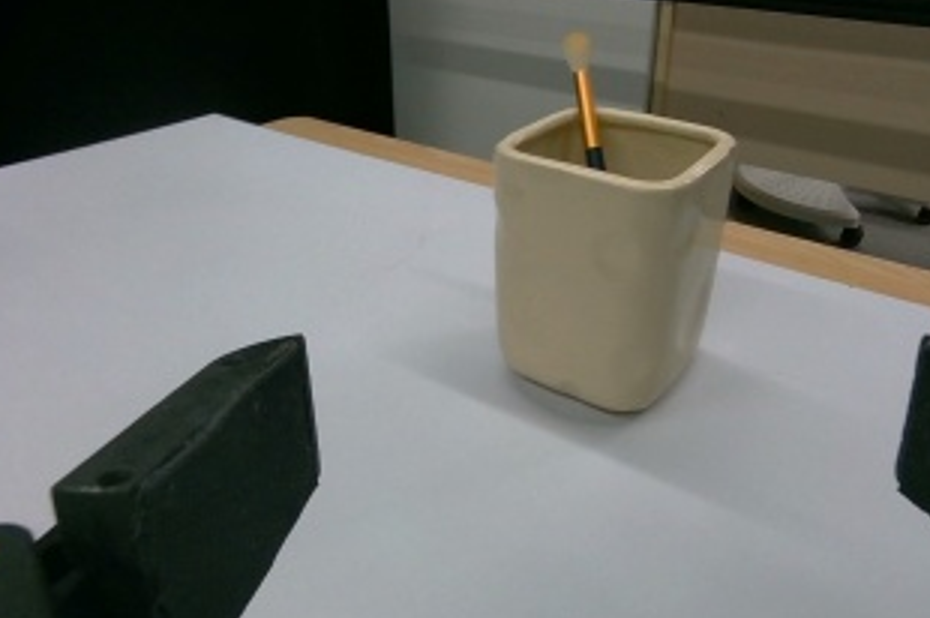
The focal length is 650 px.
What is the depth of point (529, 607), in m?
0.204
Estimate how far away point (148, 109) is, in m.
1.354
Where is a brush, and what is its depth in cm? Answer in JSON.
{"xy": [586, 100], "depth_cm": 29.1}
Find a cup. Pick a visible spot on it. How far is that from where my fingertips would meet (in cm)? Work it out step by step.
Where the fingertips would meet: pixel (599, 358), depth ≈ 11.2 cm
Cup: pixel (610, 259), depth ≈ 23.7 cm
Forward = object depth − fingertip depth = 23.7 − 11.2 = 12.5 cm
Right of the fingertips ≈ 1.4 cm
Down from the fingertips ≈ -2.9 cm
Total distance = √(forward² + right² + down²) = √(12.5² + 1.4² + (-2.9)²) = 12.9 cm
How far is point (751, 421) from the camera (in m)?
0.281
